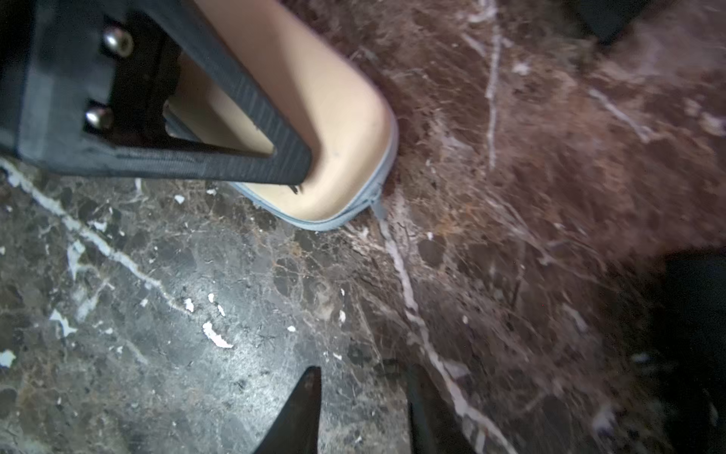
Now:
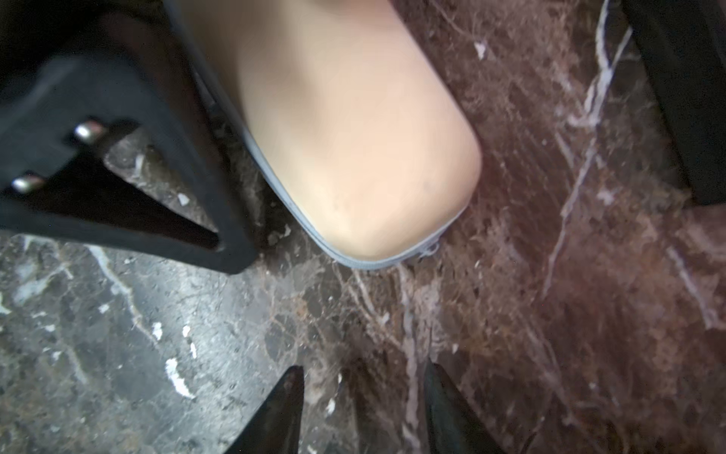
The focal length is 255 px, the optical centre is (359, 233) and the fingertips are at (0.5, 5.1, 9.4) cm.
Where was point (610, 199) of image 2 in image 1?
[525, 69]
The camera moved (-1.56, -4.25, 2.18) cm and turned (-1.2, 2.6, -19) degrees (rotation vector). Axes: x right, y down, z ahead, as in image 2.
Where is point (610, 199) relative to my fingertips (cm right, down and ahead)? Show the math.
Same point in image 1: (525, 69)
Lens distortion: small, but non-square pixels can throw off triangulation
Depth by eye: about 13.8 cm
Right of the camera = (x - centre x) * depth / focal length = (610 - 359) * 13.8 / 255 = 13.6 cm
Down from the camera = (y - centre y) * depth / focal length = (199 - 233) * 13.8 / 255 = -1.8 cm
Offset = (right, down, depth) - fingertips = (13.6, -1.8, 13.8) - (0.5, 5.1, 9.4) = (13.1, -6.9, 4.4) cm
Would closing now pinch that exact spot? no
